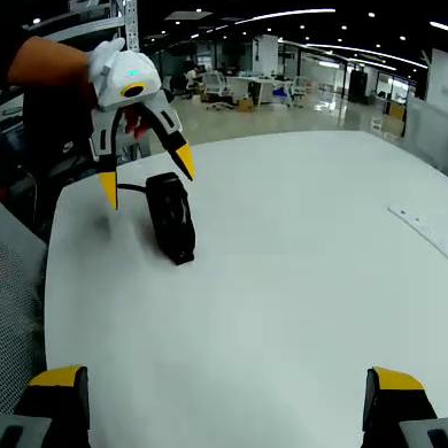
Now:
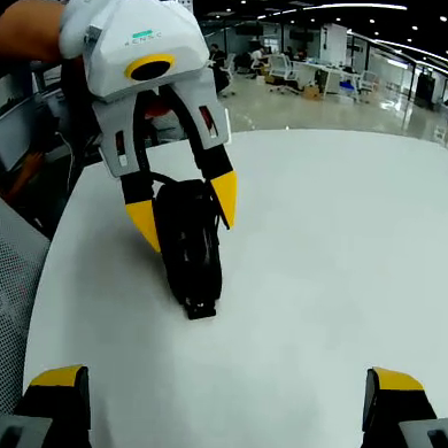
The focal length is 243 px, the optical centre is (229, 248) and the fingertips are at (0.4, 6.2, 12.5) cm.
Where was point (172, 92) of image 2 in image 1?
[142, 104]
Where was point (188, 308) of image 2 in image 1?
[174, 258]
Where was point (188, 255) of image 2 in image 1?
[173, 213]
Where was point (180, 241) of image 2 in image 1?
[166, 204]
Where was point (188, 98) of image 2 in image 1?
[152, 107]
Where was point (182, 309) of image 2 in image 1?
[169, 259]
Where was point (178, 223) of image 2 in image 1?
[162, 189]
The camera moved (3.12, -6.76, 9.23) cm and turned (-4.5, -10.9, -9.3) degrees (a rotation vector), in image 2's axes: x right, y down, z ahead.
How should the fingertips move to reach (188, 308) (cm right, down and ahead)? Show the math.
Match in image 1: (174, 258)
Lens distortion: small
Without the rotation = (174, 258) rotated by (4.5, 10.9, 9.3) degrees = (222, 234)
Shift in y = 234 - 308 = -74 px
Pixels from centre = 234 - 248 = -14 px
Depth = (focal length * move down - pixels from centre * move ahead) / shift = (243 * (-6.76) - (-14) * 9.23) / (-74) = (-1642.68 - (-129.22)) / (-74) = -1513.46 / (-74) = 20.5 cm
Right of the camera ≈ -3.5 cm
Down from the camera ≈ 5.2 cm
From the fingertips = (right, down, depth) - fingertips = (-3.5, 5.2, 20.5) - (0.4, 6.2, 12.5) = (-3.9, -1.0, 8.0) cm
Between the fingers? no
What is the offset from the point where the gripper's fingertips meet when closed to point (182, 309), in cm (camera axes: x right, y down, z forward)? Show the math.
Match in image 1: (169, 259)
Lens distortion: small
Without the rotation = (169, 259) rotated by (4.5, 10.9, 9.3) degrees = (217, 234)
Shift in y = 234 - 309 = -75 px
Pixels from centre = 234 - 248 = -14 px
Depth = (focal length * move down - pixels from centre * move ahead) / shift = (243 * (-6.76) - (-14) * 9.23) / (-75) = (-1642.68 - (-129.22)) / (-75) = -1513.46 / (-75) = 20.2 cm
Right of the camera ≈ -4.0 cm
Down from the camera ≈ 5.3 cm
From the fingertips = (right, down, depth) - fingertips = (-4.0, 5.3, 20.2) - (0.4, 6.2, 12.5) = (-4.4, -0.9, 7.7) cm
Between the fingers? no
